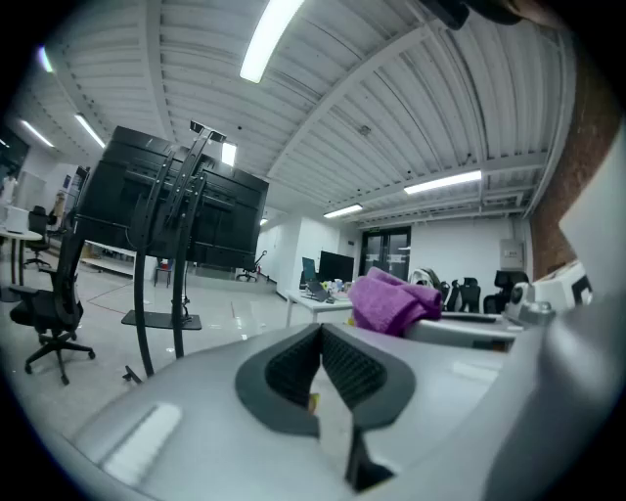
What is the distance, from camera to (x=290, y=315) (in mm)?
1553

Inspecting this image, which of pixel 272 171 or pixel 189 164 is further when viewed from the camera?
pixel 272 171

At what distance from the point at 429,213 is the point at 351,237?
237.9 centimetres

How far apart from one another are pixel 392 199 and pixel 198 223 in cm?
358.1

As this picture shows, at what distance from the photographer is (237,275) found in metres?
4.05

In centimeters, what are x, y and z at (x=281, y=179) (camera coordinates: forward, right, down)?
(296.1, -73.8, -153.1)

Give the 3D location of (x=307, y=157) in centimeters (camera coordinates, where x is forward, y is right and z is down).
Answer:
(222.4, -13.0, -156.2)

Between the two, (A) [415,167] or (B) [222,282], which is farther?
(B) [222,282]

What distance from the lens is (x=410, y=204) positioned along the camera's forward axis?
299.4 cm

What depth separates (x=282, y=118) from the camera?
1508mm

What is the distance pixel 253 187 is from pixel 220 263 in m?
0.60

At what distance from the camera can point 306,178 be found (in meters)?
2.87

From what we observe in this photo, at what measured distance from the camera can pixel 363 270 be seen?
4.69 metres

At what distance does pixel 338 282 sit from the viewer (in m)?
1.79

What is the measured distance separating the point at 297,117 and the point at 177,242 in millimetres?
1923

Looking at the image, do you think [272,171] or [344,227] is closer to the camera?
[272,171]

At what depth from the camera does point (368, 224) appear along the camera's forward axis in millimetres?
4529

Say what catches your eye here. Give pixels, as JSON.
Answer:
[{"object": "purple cloth", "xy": [391, 298]}]
